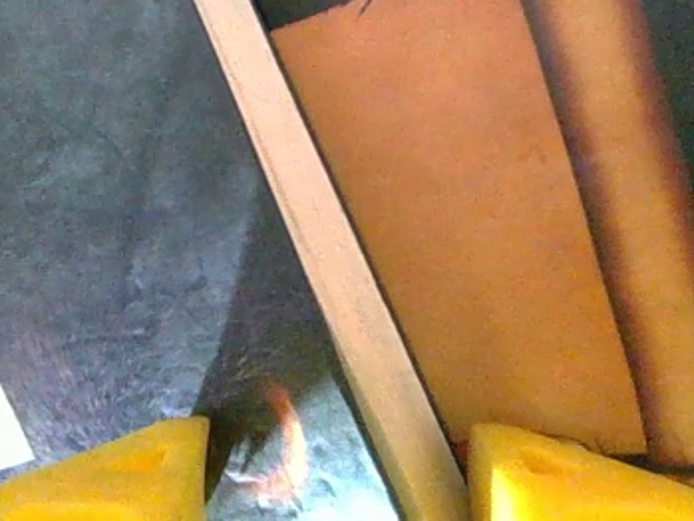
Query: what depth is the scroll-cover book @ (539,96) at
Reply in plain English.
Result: Relative to the camera, the scroll-cover book @ (539,96) sits at a depth of 3.1 in.
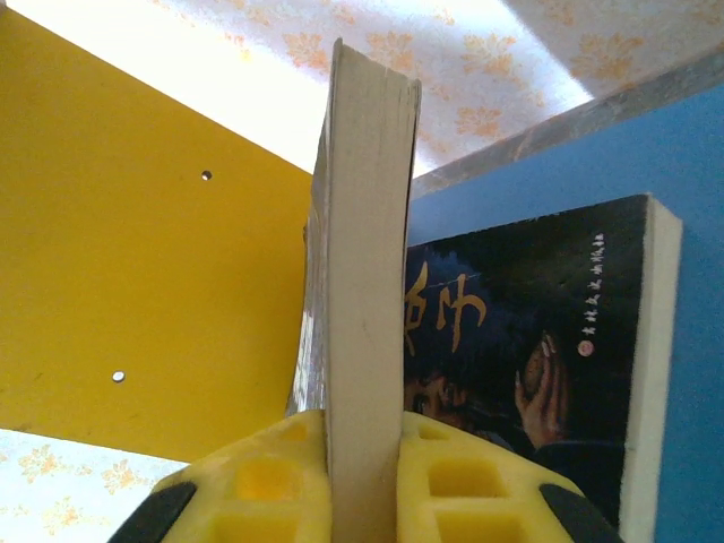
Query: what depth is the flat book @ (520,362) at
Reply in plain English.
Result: Relative to the camera, the flat book @ (520,362) sits at a depth of 6.4 in.
